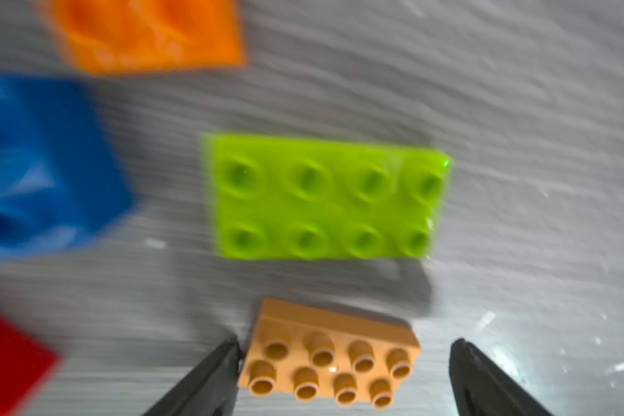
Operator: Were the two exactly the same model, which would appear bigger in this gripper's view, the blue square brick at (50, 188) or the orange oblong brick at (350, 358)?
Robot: the blue square brick
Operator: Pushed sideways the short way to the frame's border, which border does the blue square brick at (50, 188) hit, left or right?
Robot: left
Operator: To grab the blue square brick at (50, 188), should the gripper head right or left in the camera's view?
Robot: left
